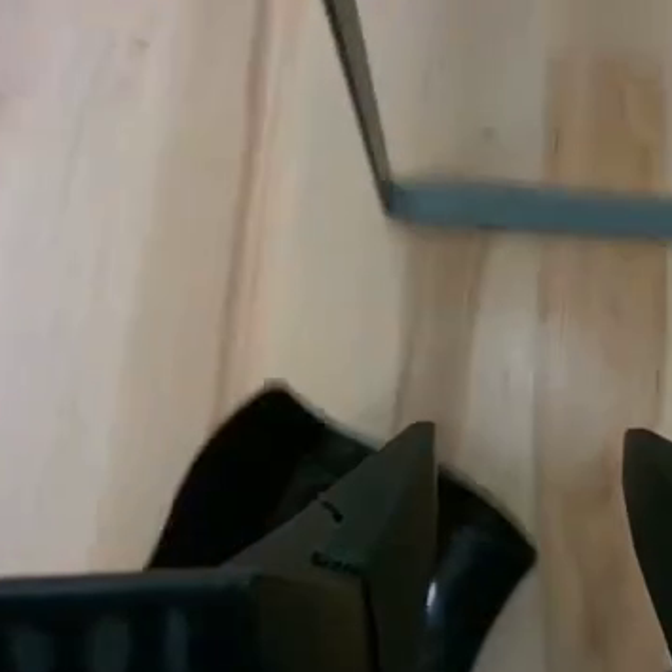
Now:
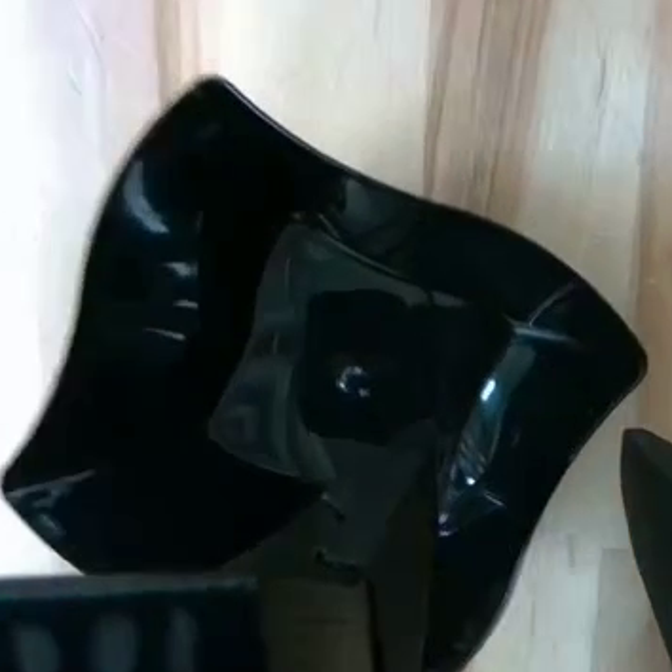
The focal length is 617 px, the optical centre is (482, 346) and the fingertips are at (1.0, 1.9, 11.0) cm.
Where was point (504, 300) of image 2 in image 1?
[448, 513]
